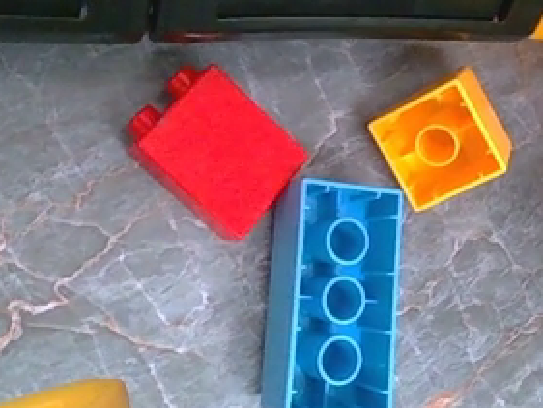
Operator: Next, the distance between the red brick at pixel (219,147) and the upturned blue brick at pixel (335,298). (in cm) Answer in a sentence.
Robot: distance from the red brick at pixel (219,147) to the upturned blue brick at pixel (335,298) is roughly 5.3 cm
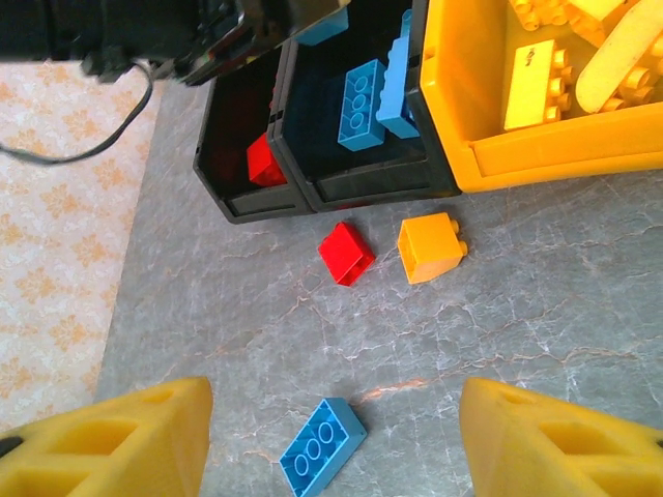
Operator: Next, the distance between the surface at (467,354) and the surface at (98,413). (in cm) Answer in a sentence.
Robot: distance from the surface at (467,354) to the surface at (98,413) is roughly 20.7 cm
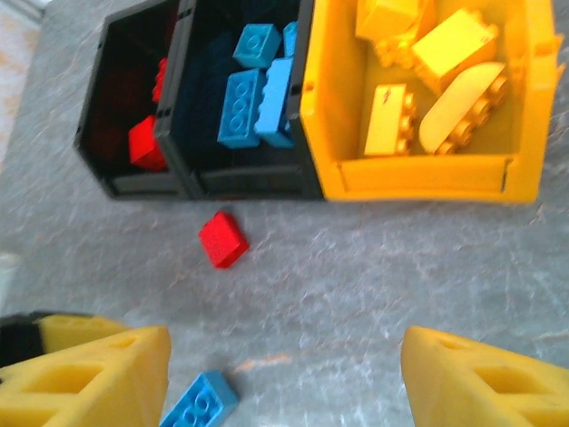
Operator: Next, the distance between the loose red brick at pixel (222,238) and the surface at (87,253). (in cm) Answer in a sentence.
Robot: distance from the loose red brick at pixel (222,238) to the surface at (87,253) is roughly 21.4 cm
